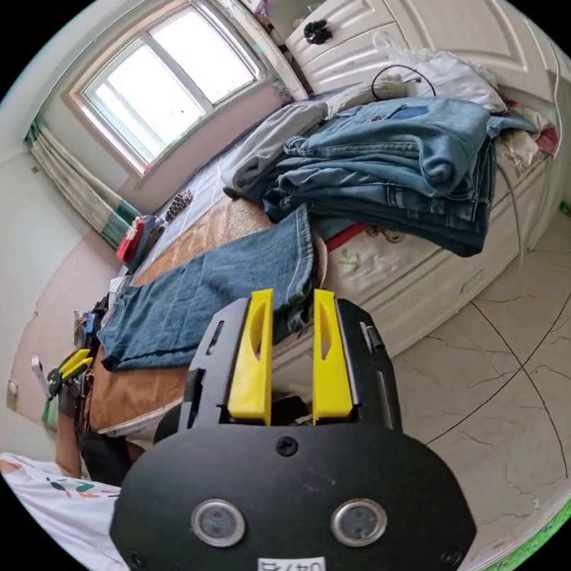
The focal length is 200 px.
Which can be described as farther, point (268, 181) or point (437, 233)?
point (268, 181)

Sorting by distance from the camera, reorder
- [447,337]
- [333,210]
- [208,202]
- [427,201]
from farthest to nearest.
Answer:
[208,202], [447,337], [333,210], [427,201]

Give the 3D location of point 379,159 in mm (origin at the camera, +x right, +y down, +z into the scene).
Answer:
(144, -204, 263)

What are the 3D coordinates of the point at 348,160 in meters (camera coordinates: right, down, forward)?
(0.112, -0.235, 0.321)

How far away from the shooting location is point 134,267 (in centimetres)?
111.7

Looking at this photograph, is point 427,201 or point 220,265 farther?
point 220,265

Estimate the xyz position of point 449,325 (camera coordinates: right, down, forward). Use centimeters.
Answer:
(67.0, 15.4, 63.7)

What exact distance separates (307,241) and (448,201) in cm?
22.2

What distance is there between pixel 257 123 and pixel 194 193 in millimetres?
1276

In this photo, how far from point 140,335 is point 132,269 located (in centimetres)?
84.2

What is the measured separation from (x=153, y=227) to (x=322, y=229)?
133.0 cm

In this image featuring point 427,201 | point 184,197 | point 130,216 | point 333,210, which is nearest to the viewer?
point 427,201

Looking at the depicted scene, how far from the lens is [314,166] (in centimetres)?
36.9

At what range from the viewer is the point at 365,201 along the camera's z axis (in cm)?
30.8

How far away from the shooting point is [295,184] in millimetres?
374

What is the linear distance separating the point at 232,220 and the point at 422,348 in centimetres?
85.5

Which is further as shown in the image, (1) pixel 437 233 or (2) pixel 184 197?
(2) pixel 184 197

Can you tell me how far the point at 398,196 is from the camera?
0.822 feet

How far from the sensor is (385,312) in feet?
1.291

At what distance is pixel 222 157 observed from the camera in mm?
1776

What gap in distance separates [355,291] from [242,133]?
2.494m

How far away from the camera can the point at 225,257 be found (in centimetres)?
47.9

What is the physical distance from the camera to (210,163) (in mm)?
1996
